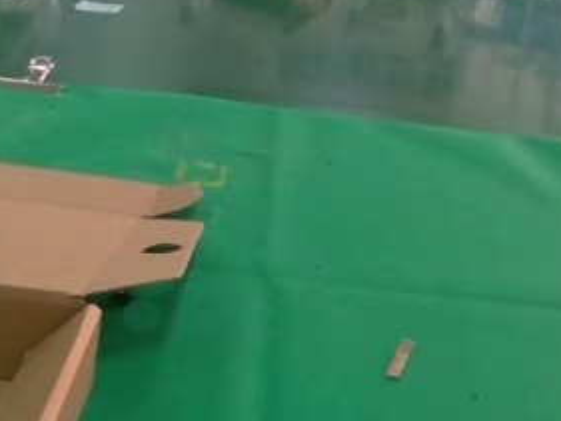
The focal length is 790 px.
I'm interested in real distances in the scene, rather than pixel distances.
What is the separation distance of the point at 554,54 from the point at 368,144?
2937mm

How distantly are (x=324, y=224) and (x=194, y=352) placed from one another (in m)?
0.169

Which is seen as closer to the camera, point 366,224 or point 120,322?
point 120,322

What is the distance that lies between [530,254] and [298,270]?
173 mm

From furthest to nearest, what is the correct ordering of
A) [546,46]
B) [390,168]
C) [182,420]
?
[546,46]
[390,168]
[182,420]

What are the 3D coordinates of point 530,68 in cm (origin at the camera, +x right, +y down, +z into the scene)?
(101.6, -58.1, 319.9)

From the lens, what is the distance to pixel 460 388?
1.466ft

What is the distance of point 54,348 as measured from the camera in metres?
0.371

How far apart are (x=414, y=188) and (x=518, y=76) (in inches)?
104.43

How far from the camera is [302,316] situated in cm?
48.3

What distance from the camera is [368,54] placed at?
3163 millimetres

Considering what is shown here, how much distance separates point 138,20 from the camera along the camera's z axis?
3.183 meters

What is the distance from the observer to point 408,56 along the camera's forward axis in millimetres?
3182

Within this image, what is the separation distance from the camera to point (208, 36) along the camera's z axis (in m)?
3.147

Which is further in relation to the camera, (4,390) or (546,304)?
(546,304)

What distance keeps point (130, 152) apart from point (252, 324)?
0.749 ft

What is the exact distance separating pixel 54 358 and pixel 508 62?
313.8cm

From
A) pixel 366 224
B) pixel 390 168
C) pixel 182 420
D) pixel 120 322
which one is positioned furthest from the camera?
pixel 390 168

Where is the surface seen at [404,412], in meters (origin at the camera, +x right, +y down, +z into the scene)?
(0.064, 0.104, 0.426)

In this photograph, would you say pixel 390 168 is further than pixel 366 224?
Yes

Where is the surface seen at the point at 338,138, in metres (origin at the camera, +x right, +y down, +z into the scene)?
(0.051, -0.065, 0.705)

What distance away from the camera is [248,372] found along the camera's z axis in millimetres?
437

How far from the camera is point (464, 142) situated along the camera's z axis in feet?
2.375
